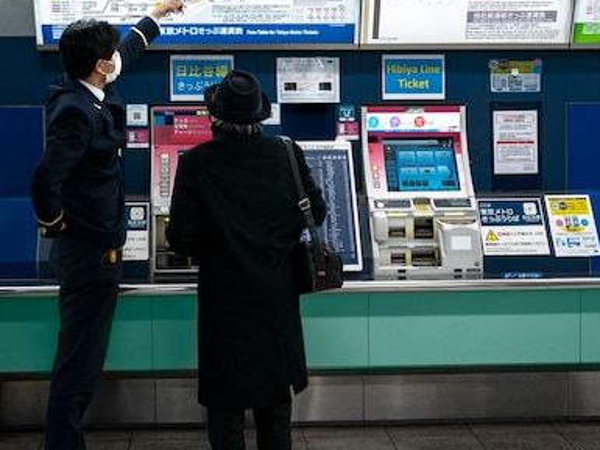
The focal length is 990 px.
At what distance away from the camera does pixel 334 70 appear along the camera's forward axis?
495 cm

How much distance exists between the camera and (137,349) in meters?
4.46

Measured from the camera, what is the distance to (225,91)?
3.42m

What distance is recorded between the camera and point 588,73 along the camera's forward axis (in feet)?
16.7

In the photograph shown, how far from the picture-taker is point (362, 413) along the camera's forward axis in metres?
4.81

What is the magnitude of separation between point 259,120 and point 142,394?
5.91ft

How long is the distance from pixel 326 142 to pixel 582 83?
137 centimetres

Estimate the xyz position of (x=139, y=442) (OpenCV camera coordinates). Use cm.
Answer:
(-74, 100, 453)

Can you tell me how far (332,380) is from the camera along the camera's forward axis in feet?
15.7

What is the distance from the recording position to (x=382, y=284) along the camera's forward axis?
4460mm

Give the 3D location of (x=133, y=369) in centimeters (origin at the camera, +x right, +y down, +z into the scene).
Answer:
(-76, 66, 447)

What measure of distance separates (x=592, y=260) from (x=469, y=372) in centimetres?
79

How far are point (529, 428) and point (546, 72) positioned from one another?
1.79 m

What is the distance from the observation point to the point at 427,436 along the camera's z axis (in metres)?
4.67

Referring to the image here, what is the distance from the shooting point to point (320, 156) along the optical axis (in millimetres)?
4806

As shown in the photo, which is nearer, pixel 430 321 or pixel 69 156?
pixel 69 156

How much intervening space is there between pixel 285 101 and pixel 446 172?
2.85ft

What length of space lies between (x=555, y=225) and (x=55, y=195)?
2.50 m

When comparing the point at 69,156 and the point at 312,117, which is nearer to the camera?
the point at 69,156

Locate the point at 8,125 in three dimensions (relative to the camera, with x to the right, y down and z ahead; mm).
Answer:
(-1437, -492, 4809)

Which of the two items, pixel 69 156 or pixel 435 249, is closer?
pixel 69 156
